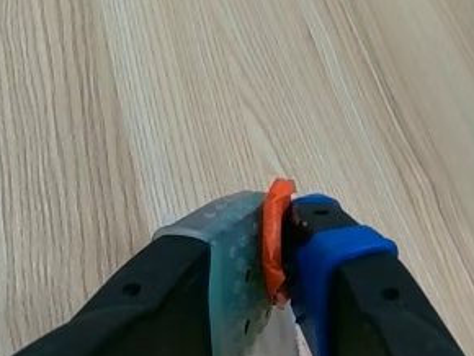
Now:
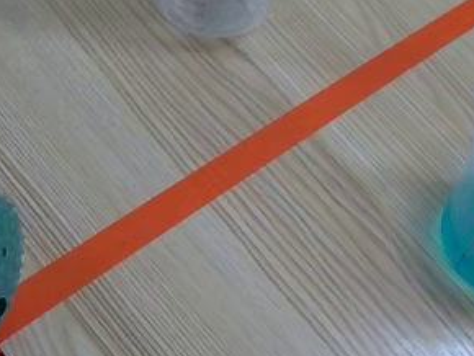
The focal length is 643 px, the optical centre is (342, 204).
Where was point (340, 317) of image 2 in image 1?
out of view
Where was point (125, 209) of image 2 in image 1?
out of view
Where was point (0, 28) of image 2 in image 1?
out of view
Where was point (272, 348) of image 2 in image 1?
out of view
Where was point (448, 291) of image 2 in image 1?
out of view
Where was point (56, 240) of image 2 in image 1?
out of view
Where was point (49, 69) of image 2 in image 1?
out of view
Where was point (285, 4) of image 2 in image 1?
out of view
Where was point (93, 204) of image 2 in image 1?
out of view
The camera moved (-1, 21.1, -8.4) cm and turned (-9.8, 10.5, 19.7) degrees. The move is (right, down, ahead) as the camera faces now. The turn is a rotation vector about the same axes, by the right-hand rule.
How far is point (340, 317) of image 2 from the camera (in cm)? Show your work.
Same point in image 1: out of view, so can't triangulate
Estimated depth ~ 33.4 cm
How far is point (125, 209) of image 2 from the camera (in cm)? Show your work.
Same point in image 1: out of view, so can't triangulate
Estimated depth ~ 33.5 cm
